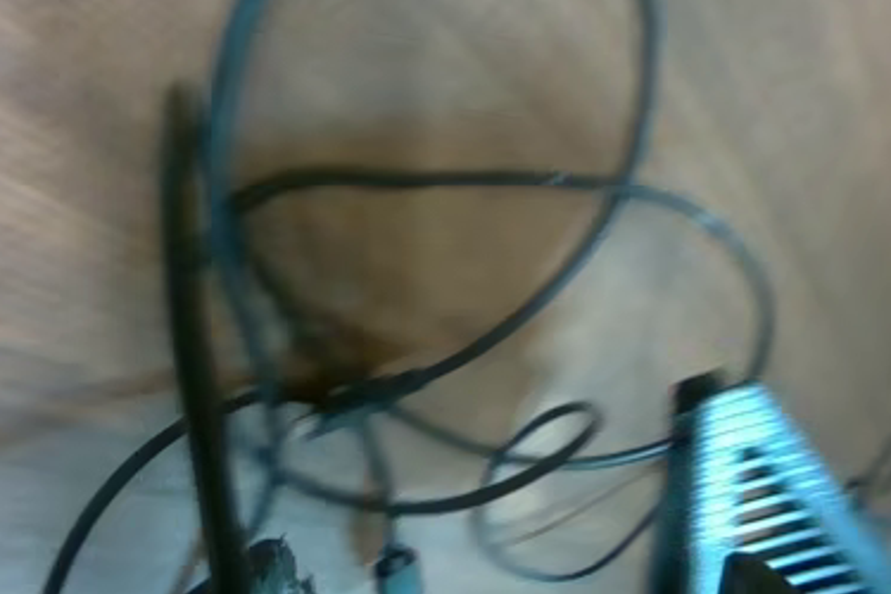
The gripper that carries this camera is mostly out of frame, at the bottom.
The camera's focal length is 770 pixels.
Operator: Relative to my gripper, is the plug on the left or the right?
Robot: The plug? left.
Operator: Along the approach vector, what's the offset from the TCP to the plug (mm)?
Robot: Approx. 122 mm.
